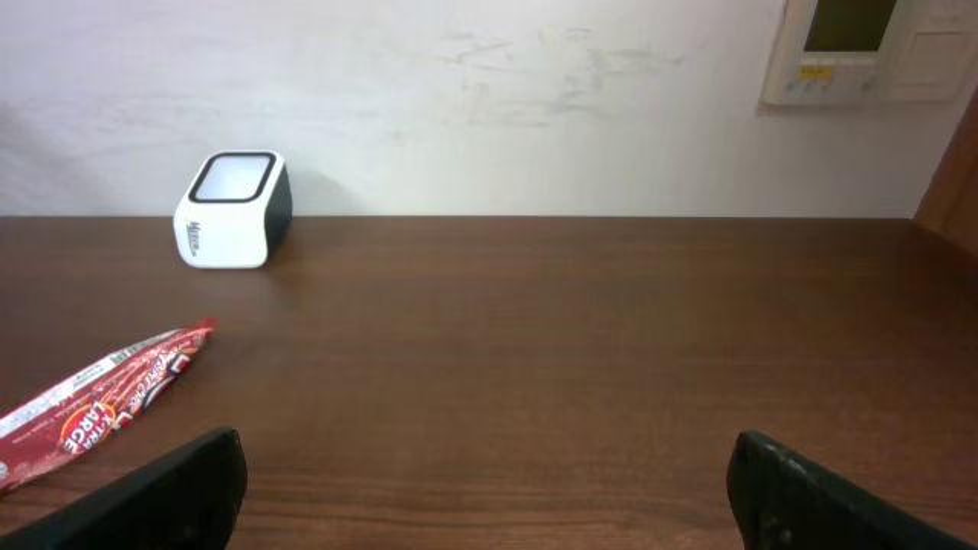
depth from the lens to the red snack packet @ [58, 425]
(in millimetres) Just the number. 294
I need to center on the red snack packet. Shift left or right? left
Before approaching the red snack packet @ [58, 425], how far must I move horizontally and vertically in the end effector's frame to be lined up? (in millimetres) left 256; down 134
